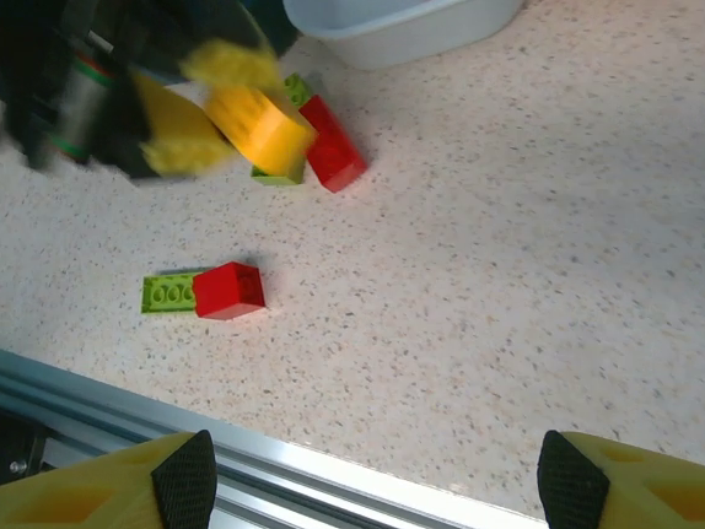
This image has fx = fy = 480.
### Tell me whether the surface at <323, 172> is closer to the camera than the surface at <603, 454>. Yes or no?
no

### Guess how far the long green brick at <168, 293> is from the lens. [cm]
39.0

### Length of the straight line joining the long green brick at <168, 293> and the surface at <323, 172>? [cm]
16.4

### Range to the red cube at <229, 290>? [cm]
34.1

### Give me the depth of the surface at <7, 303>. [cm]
49.3

